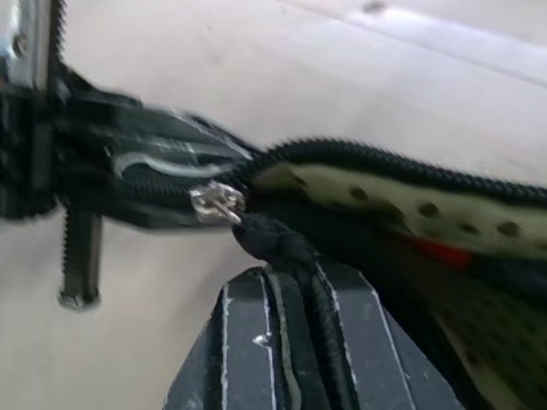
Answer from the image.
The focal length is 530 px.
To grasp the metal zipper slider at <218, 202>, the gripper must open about 1.3 centimeters.
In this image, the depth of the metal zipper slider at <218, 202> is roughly 12.1 centimeters.
